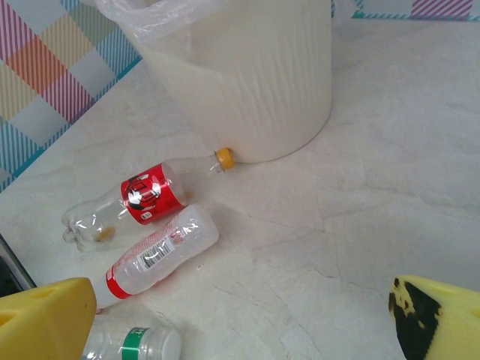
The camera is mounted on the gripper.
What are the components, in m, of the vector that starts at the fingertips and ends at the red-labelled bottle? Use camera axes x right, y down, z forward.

(-0.111, -0.017, 0.293)

